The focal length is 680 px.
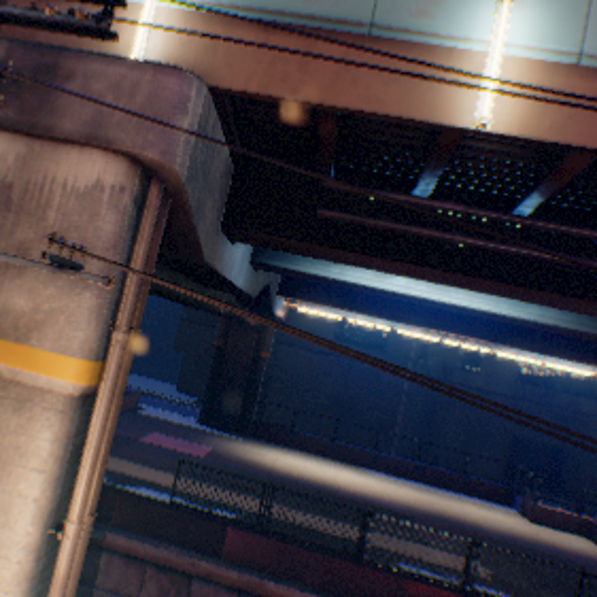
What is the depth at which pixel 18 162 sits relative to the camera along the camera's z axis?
8.94 m

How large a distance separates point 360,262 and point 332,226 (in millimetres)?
1418

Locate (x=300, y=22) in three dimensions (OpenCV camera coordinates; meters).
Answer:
(0.00, -4.06, 9.72)

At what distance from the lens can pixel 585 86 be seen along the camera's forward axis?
376 inches

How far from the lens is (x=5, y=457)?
8.72m

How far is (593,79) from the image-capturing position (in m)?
9.55

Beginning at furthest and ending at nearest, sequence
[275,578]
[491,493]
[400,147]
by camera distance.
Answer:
[491,493] → [275,578] → [400,147]

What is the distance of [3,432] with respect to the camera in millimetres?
8742

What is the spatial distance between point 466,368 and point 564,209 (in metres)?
40.2

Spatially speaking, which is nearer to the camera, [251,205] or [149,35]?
[149,35]

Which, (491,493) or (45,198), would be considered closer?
(45,198)

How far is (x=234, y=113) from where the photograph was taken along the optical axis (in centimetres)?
1133

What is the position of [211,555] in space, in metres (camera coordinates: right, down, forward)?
(-2.31, 6.43, 17.65)

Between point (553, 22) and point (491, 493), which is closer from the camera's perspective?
point (553, 22)

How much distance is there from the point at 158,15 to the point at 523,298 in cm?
896

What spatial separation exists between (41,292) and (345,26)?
18.7 ft

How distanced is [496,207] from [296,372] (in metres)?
38.3

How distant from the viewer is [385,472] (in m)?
39.3

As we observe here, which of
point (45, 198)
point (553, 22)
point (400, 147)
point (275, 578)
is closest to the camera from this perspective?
point (45, 198)

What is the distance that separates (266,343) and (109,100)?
3119 cm

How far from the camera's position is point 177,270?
53.3 ft

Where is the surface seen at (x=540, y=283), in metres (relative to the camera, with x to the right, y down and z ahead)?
(4.19, -0.34, 12.82)

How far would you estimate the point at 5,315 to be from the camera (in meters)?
8.79
